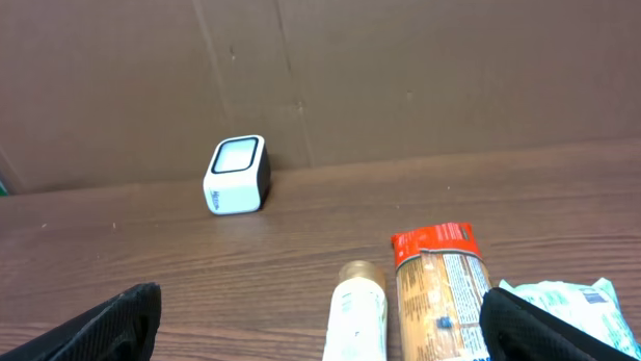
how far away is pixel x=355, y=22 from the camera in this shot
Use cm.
The camera is 53.9cm from pixel x=355, y=22.
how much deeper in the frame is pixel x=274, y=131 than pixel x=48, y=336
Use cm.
Around 58.8cm, I think.
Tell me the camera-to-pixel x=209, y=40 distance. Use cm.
59.5cm from the camera.
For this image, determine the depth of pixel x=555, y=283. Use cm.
Roughly 28.7cm from the viewpoint.
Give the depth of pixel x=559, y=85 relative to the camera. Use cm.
It's roughly 52.4cm from the lens.
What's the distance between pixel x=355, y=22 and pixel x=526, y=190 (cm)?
Estimated: 35.8cm.
